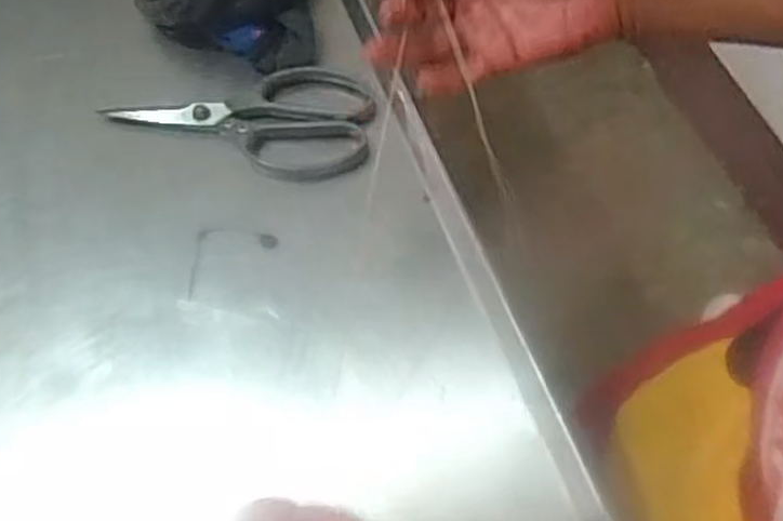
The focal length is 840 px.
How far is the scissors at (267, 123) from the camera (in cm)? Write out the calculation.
Edges: (102, 116), (377, 116)
Real size parallel to the image plane ≈ 19.8 cm
Size in pixels = 377 - 102 = 275 px
Depth = focal length * real size / size in pixels = 840 * 19.8 / 275 = 60.5 cm
